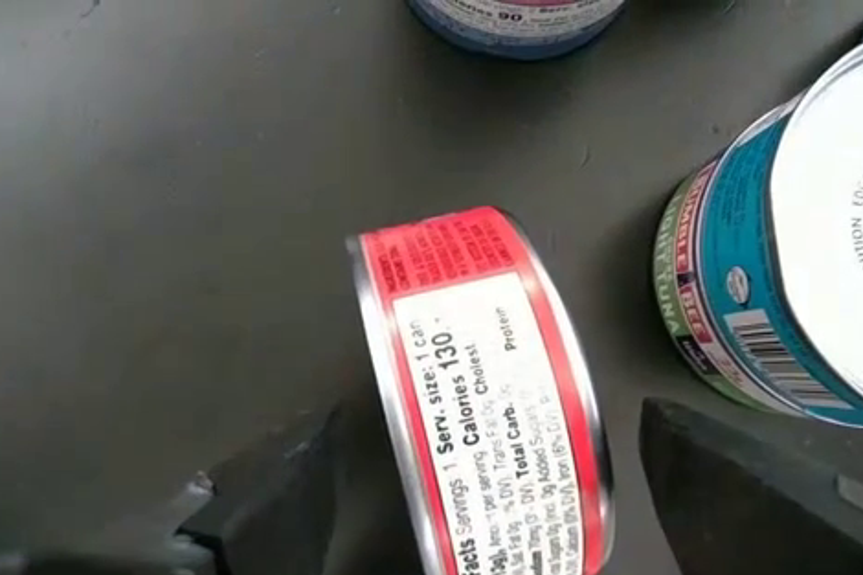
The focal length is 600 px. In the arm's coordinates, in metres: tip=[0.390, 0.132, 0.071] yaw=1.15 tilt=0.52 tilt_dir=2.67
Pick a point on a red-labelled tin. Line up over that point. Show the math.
Red-labelled tin: at (481, 423)
Spot straight below the gripper: (476, 431)
Offset right in the image: about 0.000 m
Offset up in the image: about 0.001 m
Image right, in the arm's axes = (cos(yaw), sin(yaw)) = (cos(1.15), sin(1.15)) = (0.408, 0.913)
Image up, in the arm's axes = (-sin(yaw), cos(yaw)) = (-0.913, 0.408)
Move = offset right * image right + offset up * image up = 0.000 * (0.408, 0.913) + 0.001 * (-0.913, 0.408) = (-0.001, 0.000) m
New position = tip + move = (0.390, 0.132) + (-0.001, 0.000) = (0.389, 0.132) m
Length of the move = sqrt((-0.001)^2 + 0.000^2) = 0.001 m
Lined up before moving (within 0.02 m)? 0.001 < 0.02, so yes
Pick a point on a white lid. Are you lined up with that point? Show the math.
White lid: at (851, 239)
Spot straight below the gripper: (476, 431)
Offset right in the image: about 0.076 m
Offset up in the image: about 0.038 m
Image right, in the arm's axes = (cos(yaw), sin(yaw)) = (cos(1.15), sin(1.15)) = (0.408, 0.913)
Image up, in the arm's axes = (-sin(yaw), cos(yaw)) = (-0.913, 0.408)
Move = offset right * image right + offset up * image up = 0.076 * (0.408, 0.913) + 0.038 * (-0.913, 0.408) = (-0.004, 0.085) m
New position = tip + move = (0.390, 0.132) + (-0.004, 0.085) = (0.386, 0.217) m
Length of the move = sqrt((-0.004)^2 + 0.085^2) = 0.085 m
Lined up (within 0.02 m)? 0.085 >= 0.02, so no
